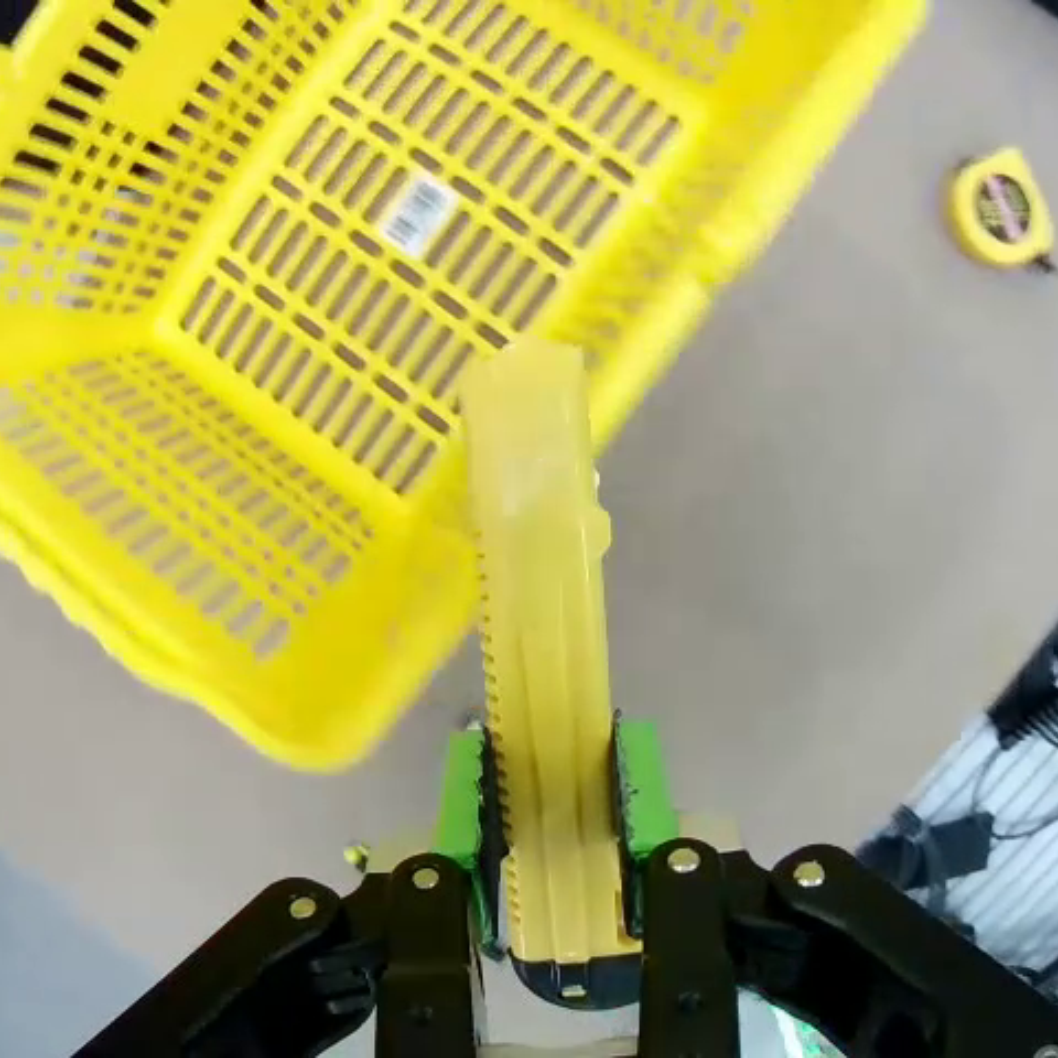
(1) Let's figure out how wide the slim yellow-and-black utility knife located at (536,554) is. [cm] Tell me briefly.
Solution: Around 2.1 cm, I'd say.
